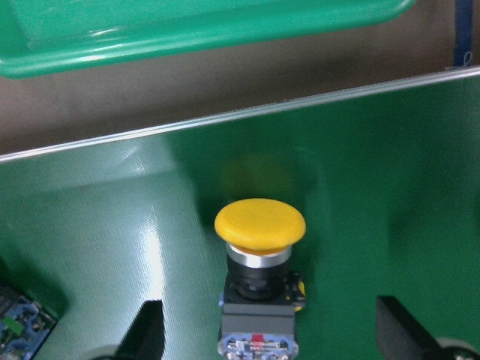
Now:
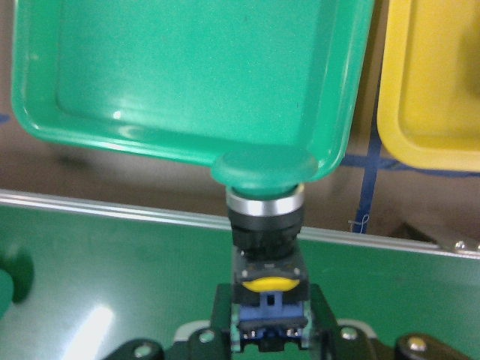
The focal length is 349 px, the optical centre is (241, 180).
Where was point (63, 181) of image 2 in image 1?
[63, 131]
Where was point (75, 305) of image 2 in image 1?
[131, 270]
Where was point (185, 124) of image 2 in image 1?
out of view
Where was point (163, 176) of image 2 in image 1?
[185, 85]
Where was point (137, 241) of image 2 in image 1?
[185, 163]
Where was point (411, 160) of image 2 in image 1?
out of view
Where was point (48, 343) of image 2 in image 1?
[115, 325]
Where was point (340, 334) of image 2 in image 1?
on the gripper
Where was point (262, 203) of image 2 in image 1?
moved
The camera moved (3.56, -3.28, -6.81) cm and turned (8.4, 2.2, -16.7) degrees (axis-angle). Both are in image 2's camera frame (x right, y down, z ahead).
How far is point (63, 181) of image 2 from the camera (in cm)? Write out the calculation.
In image 1: (63, 131)
Lens distortion: small
Corrected for the turn = (63, 131) rotated by (-8.4, -2.2, 16.7) degrees = (64, 131)
Shift in y = 131 - 181 = -50 px
Pixels from centre = 131 - 180 = -49 px
Depth = (focal length × move down - pixels from centre × move ahead) / shift = (349 × (-3.28) - (-49) × (-6.81)) / (-50) = (-1144.72 - 333.69) / (-50) = -1478.41 / (-50) = 29.6 cm
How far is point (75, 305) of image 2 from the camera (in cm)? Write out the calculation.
In image 1: (131, 270)
Lens distortion: small
Corrected for the turn = (131, 270) rotated by (-8.4, -2.2, 16.7) degrees = (81, 288)
Shift in y = 288 - 305 = -17 px
Pixels from centre = 288 - 180 = 108 px
Depth = (focal length × move down - pixels from centre × move ahead) / shift = (349 × (-3.28) - 108 × (-6.81)) / (-17) = (-1144.72 - (-735.48)) / (-17) = -409.24 / (-17) = 24.1 cm
